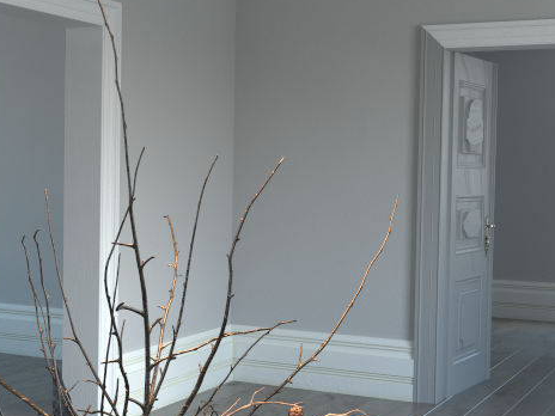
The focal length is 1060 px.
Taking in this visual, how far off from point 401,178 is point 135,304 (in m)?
1.76

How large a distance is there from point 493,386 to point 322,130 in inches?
77.2

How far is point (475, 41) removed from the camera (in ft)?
20.1

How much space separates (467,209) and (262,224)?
1.26m

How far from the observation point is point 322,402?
6.22 meters

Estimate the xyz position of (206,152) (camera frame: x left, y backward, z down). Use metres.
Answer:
(0.43, -6.44, -0.34)

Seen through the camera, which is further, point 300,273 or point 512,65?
point 512,65

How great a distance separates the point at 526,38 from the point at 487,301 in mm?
1866

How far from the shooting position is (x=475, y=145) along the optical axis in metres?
6.69

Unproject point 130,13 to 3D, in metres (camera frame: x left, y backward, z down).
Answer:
(0.78, -5.60, -1.03)

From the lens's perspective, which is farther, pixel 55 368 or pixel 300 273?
pixel 300 273

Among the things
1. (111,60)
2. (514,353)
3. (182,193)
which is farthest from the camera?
(514,353)

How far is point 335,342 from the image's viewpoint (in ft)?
21.4

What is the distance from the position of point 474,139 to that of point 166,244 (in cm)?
205

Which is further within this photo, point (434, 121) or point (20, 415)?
point (434, 121)

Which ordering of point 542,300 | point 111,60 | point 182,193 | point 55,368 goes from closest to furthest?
point 55,368
point 111,60
point 182,193
point 542,300

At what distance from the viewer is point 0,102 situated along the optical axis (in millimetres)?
7526

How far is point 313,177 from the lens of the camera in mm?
6564

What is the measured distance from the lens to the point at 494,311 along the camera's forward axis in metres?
10.2

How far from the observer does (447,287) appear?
6.41m

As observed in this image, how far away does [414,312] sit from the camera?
249 inches

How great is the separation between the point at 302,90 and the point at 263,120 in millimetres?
315

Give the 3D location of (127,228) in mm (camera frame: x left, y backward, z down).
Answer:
(804, -5637, 112)
